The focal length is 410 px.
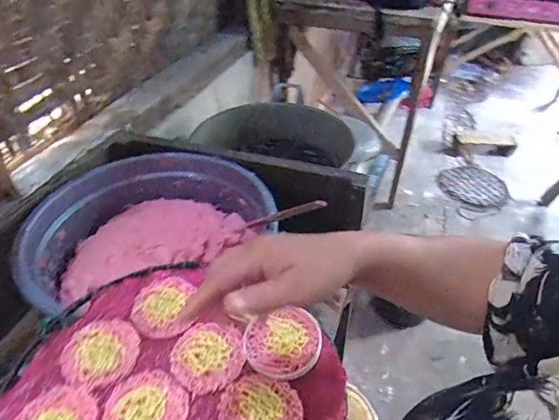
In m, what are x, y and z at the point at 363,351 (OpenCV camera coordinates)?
(0.309, 0.518, 1.476)

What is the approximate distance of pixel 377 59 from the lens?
271.0 cm

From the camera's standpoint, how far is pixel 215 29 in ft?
5.449

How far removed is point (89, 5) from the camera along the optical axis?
102.2 centimetres

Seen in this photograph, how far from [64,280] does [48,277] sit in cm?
3.6

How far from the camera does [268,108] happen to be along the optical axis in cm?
129.3

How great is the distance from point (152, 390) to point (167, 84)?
43.42 inches

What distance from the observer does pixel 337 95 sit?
6.346 feet

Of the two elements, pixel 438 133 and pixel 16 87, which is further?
pixel 438 133

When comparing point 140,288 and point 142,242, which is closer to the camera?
point 140,288

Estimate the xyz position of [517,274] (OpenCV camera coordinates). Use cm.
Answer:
(19.0, 5.2, 32.1)

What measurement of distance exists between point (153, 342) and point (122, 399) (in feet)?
0.228

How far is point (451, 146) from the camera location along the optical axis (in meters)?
2.489

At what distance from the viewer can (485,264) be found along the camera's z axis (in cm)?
35.8

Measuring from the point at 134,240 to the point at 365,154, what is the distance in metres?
0.987

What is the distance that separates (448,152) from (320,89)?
3.344 feet

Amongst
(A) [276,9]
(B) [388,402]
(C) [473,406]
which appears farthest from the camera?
(A) [276,9]

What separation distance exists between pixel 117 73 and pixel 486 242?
114.0cm

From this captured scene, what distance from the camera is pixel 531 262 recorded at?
332 mm

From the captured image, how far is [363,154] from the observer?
4.966 ft

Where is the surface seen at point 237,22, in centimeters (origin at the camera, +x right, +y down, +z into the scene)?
(-17.1, -75.9, 165.2)

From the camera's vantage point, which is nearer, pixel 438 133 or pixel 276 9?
pixel 276 9

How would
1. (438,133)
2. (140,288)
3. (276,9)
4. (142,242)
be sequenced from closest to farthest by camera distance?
(140,288)
(142,242)
(276,9)
(438,133)
